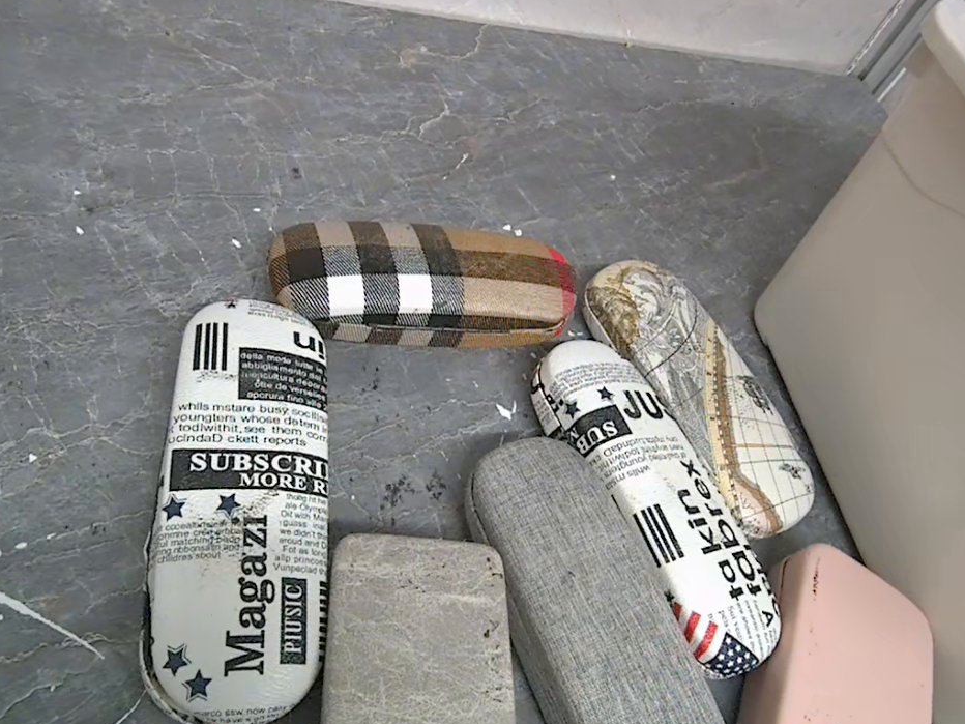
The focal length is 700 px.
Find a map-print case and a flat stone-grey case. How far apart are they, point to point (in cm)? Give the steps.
Map-print case: pixel (697, 396), depth ≈ 34.7 cm
Flat stone-grey case: pixel (419, 689), depth ≈ 23.6 cm
Gap in the image plane ≈ 16.6 cm
Depth gap = 34.7 - 23.6 = 11.1 cm
Distance = √(gap in the image plane² + depth gap²) = √(16.6² + 11.1²) = 20.0 cm
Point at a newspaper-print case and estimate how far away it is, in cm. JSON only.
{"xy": [654, 507], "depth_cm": 30.3}
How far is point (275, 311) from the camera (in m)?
0.304
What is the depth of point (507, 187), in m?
0.449
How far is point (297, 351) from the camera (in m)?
0.295
